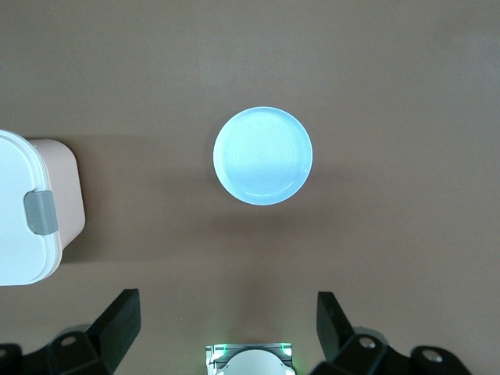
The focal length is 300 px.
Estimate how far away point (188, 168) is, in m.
0.582
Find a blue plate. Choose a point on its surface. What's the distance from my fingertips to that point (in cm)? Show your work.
Where the fingertips would meet: pixel (232, 298), depth ≈ 16.4 cm
Blue plate: pixel (262, 150), depth ≈ 57.3 cm
Ahead = object depth − fingertip depth = 57.3 − 16.4 = 40.9 cm
Right of the fingertips ≈ 3.1 cm
Down from the fingertips ≈ -13.2 cm
Straight-line distance = √(ahead² + right² + down²) = √(40.9² + 3.1² + (-13.2)²) = 43.1 cm
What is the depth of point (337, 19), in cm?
52.2
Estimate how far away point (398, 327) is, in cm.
68.4
